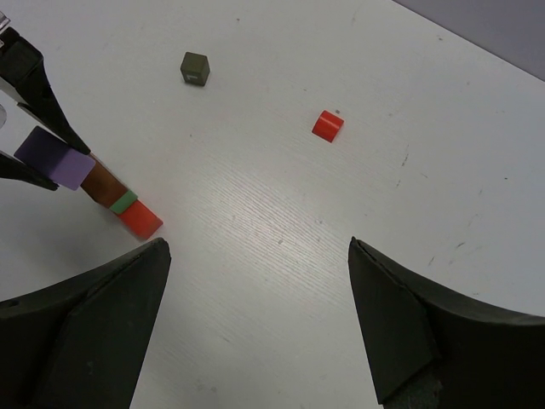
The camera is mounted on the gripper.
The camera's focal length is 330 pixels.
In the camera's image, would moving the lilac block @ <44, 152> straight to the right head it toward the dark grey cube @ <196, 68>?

yes

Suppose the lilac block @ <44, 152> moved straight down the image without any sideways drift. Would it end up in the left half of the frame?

yes

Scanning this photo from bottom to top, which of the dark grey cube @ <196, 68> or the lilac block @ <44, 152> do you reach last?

the dark grey cube

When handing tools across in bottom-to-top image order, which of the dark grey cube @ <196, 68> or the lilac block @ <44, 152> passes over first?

the lilac block

